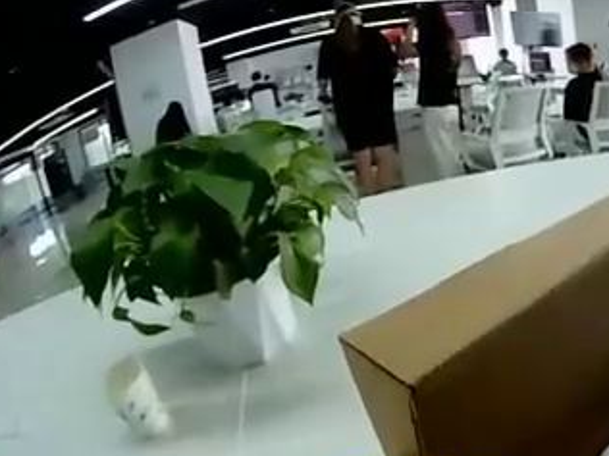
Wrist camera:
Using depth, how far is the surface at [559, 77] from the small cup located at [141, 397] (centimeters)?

I get 419.5 centimeters.

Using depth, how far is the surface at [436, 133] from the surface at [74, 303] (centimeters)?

I get 246.2 centimeters.

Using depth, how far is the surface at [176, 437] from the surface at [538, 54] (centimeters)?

I get 426.2 centimeters.

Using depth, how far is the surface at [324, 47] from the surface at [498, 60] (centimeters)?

I get 189.4 centimeters.

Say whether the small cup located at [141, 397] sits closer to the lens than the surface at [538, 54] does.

Yes.

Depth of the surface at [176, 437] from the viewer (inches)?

Approximately 16.8 inches.

